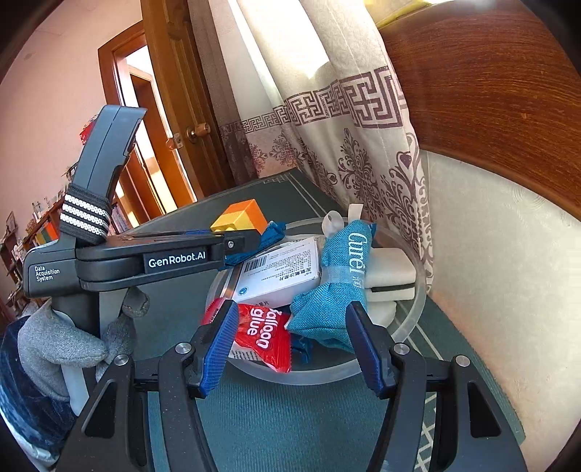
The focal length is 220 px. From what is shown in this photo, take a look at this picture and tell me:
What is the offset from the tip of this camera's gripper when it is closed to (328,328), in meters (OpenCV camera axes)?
(0.023, 0.019, 0.013)

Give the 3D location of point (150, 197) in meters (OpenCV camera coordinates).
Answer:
(-1.038, -0.359, 1.378)

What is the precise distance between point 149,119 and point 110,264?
79.87 inches

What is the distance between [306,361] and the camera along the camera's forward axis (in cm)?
17.0

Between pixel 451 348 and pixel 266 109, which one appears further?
pixel 266 109

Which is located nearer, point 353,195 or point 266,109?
point 353,195

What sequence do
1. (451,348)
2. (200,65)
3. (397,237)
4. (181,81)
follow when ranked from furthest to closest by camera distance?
(200,65) > (181,81) > (397,237) > (451,348)

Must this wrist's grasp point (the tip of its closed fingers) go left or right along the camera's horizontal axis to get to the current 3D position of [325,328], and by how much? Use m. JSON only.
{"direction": "right", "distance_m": 0.021}

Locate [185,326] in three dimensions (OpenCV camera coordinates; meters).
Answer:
(-0.130, 0.099, 0.239)

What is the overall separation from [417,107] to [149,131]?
197.0 cm

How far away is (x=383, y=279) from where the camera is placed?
0.540 ft

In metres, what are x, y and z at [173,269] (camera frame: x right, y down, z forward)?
(-0.061, 0.012, 0.103)

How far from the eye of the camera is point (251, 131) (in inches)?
27.34

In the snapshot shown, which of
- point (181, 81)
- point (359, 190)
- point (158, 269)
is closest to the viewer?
point (158, 269)

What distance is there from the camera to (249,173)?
38.91 inches

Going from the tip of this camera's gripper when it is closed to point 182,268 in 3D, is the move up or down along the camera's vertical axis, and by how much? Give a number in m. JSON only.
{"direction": "up", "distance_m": 0.025}

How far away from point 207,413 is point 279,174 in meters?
0.663

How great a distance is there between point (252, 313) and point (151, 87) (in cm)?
254.4

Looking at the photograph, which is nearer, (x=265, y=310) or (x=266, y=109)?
(x=265, y=310)

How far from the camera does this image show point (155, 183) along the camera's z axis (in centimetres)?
139.8

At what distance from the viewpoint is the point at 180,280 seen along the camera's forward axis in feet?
1.071

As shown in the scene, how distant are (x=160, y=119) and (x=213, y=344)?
7.160 ft

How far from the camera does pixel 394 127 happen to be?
147 millimetres

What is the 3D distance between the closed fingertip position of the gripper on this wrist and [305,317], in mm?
27

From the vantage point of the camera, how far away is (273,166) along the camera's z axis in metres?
0.753

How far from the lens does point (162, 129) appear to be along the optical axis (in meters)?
1.545

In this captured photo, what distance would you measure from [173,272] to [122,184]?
1587mm
